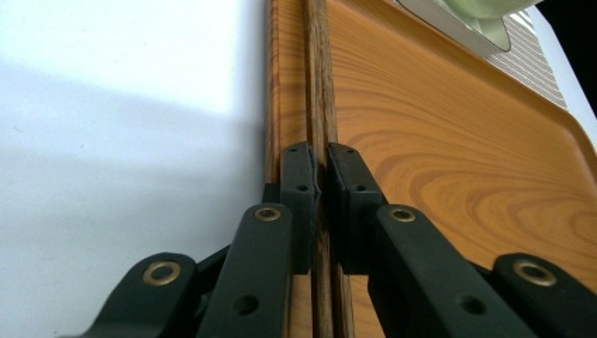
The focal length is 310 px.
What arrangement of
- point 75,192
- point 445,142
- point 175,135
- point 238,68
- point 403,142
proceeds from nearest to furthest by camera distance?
point 75,192 → point 175,135 → point 238,68 → point 403,142 → point 445,142

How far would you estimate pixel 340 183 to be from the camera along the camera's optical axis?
8.3 centimetres

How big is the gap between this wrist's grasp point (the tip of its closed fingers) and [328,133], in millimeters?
12

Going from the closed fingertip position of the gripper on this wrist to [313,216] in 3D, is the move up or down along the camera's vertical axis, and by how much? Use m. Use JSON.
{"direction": "down", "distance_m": 0.017}

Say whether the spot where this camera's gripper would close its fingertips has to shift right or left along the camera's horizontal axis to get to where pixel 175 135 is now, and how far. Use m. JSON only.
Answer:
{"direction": "left", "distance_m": 0.045}

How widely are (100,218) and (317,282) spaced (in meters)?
0.060

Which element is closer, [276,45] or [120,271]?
[120,271]

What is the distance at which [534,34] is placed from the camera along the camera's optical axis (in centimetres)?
40.2

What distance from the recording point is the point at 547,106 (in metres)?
0.295

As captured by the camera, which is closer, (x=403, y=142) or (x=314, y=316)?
(x=314, y=316)

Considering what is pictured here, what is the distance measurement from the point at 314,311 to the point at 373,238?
0.027 metres

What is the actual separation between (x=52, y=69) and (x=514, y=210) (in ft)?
0.809

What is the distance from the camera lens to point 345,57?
0.159 meters

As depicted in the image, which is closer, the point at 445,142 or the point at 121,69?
the point at 121,69

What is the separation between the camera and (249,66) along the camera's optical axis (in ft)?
0.419

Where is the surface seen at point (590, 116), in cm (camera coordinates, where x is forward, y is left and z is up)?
(43.5, -41.8, 7.6)

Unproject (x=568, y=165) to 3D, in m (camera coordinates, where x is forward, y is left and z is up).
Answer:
(0.291, -0.259, 0.004)

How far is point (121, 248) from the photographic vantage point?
0.261 ft

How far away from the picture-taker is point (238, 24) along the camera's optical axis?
0.132m

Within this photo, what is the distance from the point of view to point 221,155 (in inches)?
4.21

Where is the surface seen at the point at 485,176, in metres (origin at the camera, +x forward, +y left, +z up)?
(0.194, -0.119, -0.005)

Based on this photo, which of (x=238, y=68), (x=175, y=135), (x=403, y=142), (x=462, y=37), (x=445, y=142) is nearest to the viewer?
(x=175, y=135)

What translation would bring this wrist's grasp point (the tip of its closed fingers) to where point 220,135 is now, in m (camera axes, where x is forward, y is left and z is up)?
(0.001, 0.033, 0.007)

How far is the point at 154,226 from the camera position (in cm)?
8.7

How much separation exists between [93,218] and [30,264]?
15mm

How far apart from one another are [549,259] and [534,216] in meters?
0.029

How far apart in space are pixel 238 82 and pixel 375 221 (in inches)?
3.14
